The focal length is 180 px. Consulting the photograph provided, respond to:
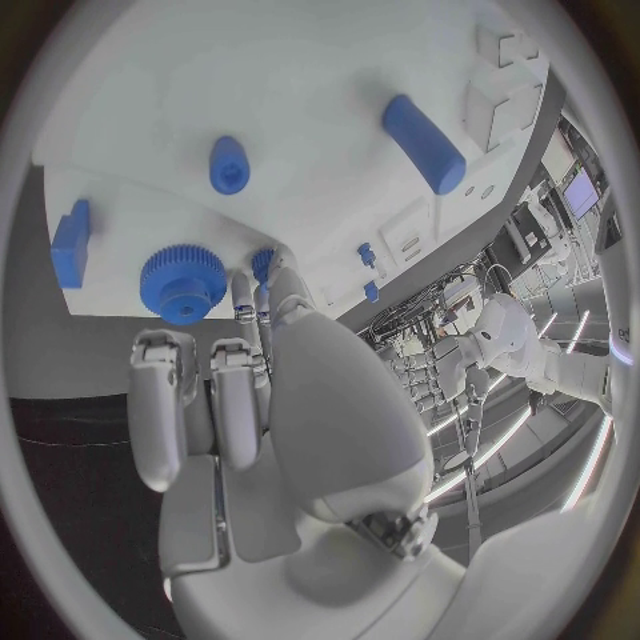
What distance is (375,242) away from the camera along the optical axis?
17.0 centimetres

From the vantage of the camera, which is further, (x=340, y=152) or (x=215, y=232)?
(x=215, y=232)

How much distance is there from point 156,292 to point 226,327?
0.360 feet

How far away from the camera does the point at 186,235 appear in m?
0.081

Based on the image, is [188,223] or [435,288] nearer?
[188,223]

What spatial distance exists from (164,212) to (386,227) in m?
0.164

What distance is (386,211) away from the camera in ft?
0.436

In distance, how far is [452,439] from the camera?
3146mm

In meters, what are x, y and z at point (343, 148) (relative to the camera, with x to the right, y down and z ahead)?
(0.013, -0.060, 0.065)

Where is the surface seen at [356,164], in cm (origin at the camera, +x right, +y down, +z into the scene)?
(2.1, -6.1, 7.5)

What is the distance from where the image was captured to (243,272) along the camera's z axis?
0.131 meters

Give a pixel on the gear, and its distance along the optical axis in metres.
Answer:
(182,280), 0.091 metres

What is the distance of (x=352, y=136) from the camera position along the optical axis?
0.060 meters

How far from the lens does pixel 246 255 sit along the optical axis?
11.7 centimetres

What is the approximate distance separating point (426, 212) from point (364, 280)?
0.122 meters

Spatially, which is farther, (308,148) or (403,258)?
(403,258)

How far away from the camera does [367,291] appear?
264 mm

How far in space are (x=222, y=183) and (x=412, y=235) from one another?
0.606 ft
